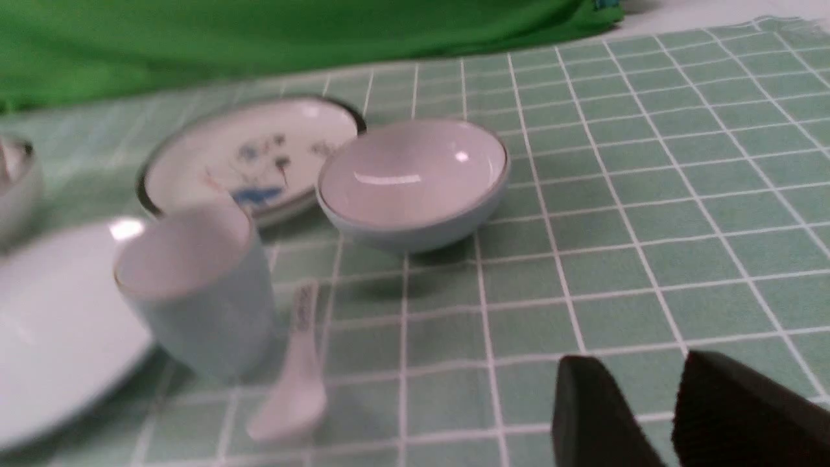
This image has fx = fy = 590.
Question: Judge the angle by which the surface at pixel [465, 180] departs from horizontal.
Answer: 58 deg

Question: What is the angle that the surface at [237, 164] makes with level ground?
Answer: 4 deg

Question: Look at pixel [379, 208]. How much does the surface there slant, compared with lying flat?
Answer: 51 deg

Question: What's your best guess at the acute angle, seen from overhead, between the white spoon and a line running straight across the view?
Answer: 78 deg

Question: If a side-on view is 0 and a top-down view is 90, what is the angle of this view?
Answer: 37 deg

